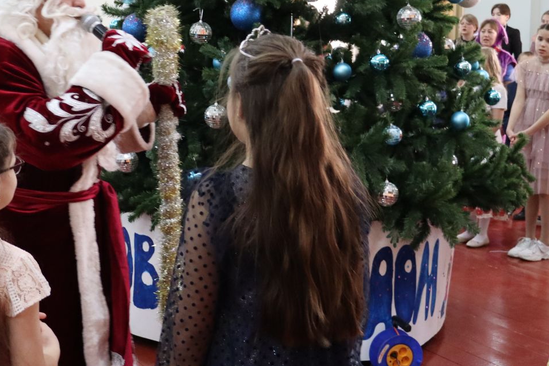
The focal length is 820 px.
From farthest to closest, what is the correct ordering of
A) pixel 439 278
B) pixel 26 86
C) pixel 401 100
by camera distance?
pixel 439 278, pixel 401 100, pixel 26 86

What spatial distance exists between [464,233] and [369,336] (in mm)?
2905

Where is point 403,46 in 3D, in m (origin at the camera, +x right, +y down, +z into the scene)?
(0.51, -0.55, 3.37)

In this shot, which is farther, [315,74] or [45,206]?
[45,206]

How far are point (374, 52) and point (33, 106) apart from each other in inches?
66.4

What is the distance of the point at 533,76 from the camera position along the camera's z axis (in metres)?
5.75

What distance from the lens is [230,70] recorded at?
1558mm

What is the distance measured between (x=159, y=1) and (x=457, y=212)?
149cm

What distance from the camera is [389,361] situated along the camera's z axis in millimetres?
3381

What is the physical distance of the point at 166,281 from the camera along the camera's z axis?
8.15 ft

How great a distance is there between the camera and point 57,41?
2224 mm

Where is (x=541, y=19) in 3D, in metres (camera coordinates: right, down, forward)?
(3.12, -1.94, 10.06)

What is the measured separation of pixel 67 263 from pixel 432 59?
181 centimetres

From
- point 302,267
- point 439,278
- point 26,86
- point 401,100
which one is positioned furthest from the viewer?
point 439,278

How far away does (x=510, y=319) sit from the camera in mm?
4421

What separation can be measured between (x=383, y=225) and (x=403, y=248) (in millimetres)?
205

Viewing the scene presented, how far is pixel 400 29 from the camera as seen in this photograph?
341 centimetres

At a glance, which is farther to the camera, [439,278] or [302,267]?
[439,278]

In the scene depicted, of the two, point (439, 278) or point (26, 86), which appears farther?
point (439, 278)

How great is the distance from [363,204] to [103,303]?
101cm

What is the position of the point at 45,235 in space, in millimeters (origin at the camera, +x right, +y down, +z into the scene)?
(-641, 149, 2257)

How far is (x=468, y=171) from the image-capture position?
3665mm

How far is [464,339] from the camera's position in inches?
161
